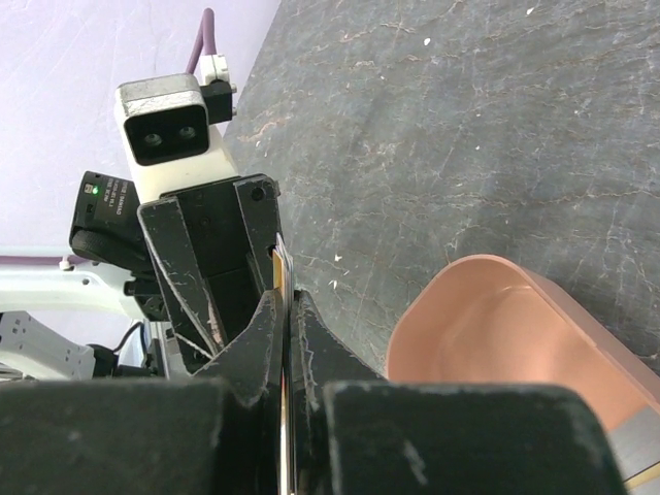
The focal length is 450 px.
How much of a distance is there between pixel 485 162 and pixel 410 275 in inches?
3.62

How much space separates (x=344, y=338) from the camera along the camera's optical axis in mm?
368

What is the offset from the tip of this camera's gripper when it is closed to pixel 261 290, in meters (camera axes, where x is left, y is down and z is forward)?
(0.023, 0.005, 0.085)

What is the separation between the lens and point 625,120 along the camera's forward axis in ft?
0.78

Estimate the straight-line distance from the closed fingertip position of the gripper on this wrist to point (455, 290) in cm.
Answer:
13.5

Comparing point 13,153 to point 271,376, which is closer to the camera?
point 271,376

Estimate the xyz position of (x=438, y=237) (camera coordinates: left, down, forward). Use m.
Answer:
(-0.075, -0.007, 0.318)

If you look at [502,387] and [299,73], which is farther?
[299,73]

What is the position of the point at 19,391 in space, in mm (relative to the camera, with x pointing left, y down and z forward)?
(23, 11, 32)

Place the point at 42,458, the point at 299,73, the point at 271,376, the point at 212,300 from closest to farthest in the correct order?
1. the point at 42,458
2. the point at 271,376
3. the point at 212,300
4. the point at 299,73

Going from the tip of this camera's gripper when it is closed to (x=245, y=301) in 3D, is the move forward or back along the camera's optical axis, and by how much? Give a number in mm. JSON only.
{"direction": "forward", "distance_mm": 94}

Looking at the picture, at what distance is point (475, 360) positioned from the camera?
26.1 centimetres

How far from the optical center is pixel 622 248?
223mm

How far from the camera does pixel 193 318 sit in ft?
0.71

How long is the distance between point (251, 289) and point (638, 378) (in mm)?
173

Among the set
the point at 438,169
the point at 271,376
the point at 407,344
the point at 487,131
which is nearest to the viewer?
the point at 271,376

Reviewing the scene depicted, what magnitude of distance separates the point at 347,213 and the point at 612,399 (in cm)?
25.8

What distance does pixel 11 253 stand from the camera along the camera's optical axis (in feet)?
1.21

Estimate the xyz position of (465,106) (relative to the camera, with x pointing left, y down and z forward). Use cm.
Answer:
(-9.8, -10.2, 33.2)

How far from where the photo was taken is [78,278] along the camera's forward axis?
1.176ft

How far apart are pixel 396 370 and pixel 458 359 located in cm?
3.9

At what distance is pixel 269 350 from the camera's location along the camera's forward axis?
92 mm

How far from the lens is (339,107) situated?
1.578ft

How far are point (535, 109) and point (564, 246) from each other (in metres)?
0.09

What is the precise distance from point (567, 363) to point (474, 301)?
5.6 centimetres

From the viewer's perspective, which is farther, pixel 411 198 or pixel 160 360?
pixel 160 360

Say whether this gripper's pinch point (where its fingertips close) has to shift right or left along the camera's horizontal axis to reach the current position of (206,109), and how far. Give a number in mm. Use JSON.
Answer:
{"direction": "left", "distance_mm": 48}
